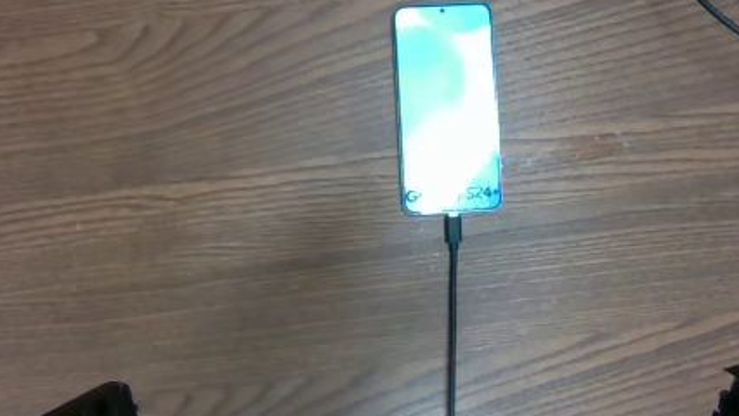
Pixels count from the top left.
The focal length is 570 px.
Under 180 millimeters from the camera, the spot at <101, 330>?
No
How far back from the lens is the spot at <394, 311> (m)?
0.433 meters
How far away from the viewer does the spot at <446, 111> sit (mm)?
423 millimeters
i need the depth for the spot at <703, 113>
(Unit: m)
0.423 meters
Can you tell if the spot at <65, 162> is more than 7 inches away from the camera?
Yes
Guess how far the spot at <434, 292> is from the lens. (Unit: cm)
43.1 centimeters
